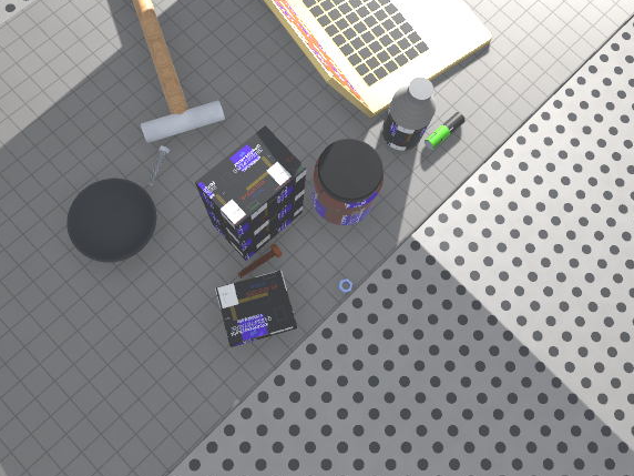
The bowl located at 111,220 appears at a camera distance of 78.0 cm.
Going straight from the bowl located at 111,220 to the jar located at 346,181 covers 31.8 cm.
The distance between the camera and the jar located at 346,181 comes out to 70.6 cm.
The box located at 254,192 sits 63.2 cm from the camera.
